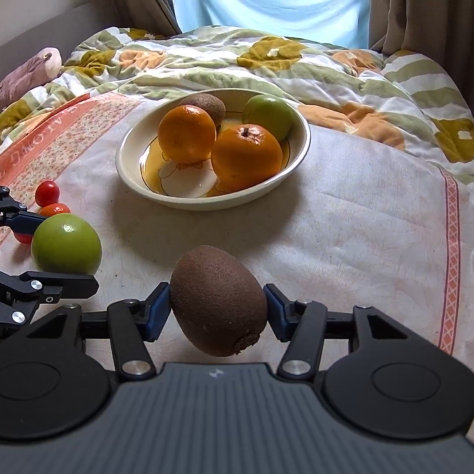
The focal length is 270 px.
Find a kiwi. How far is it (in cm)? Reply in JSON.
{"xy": [218, 302], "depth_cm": 11.6}
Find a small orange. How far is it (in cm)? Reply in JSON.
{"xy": [187, 129], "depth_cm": 24.7}
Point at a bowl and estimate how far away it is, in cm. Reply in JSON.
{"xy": [189, 188], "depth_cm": 26.3}
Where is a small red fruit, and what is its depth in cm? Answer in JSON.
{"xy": [47, 191], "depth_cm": 28.0}
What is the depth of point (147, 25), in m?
1.35
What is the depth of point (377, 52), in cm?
88.4
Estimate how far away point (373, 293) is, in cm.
17.7
